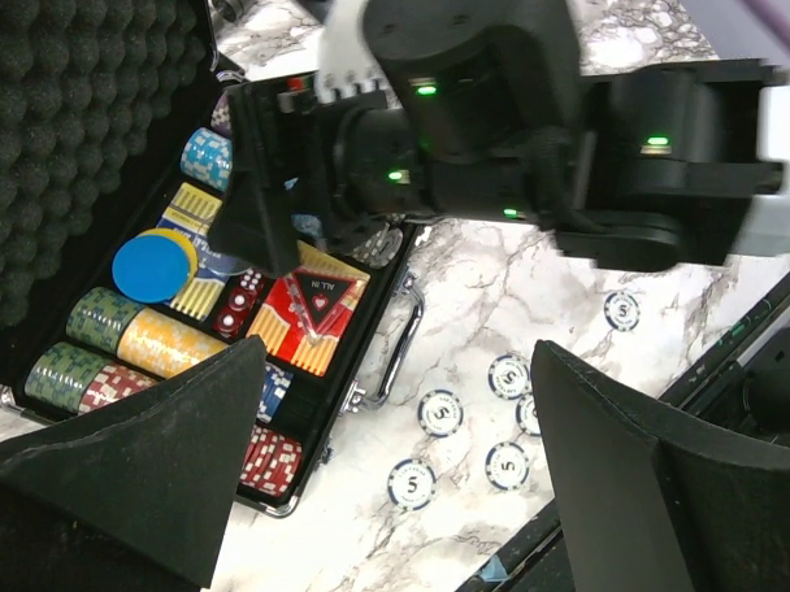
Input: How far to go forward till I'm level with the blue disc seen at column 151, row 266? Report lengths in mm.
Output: 163mm.
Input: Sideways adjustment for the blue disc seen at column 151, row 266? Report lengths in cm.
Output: 18.5cm to the left.
